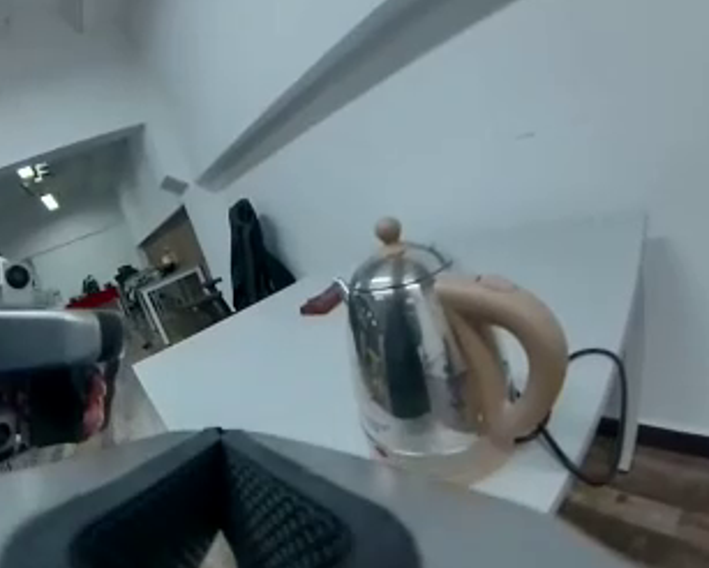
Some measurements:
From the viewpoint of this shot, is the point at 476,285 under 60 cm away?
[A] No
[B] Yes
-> B
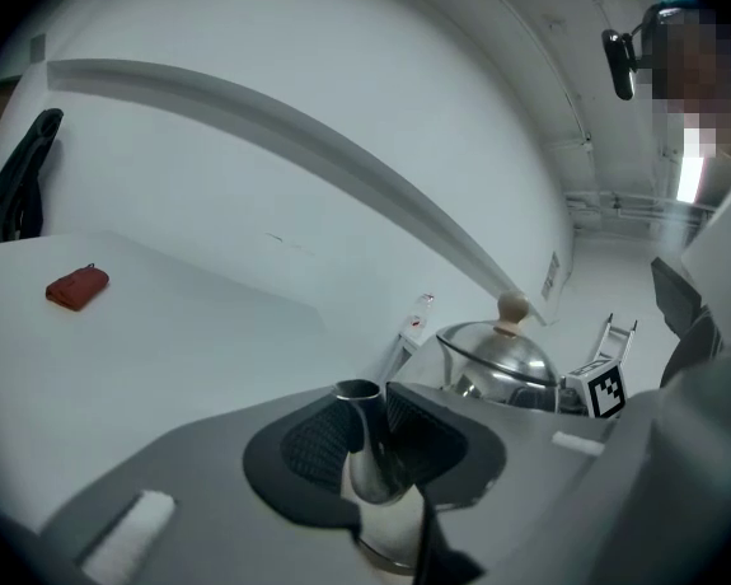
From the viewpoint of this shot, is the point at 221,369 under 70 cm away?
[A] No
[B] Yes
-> B
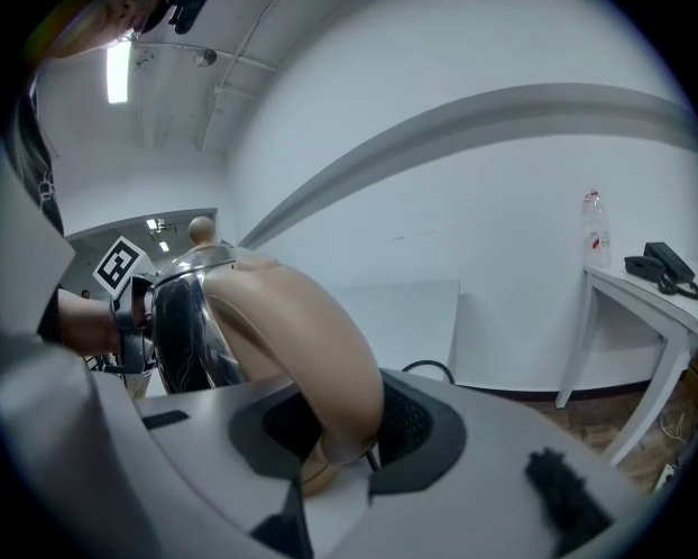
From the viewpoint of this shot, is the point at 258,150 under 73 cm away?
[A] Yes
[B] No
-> B
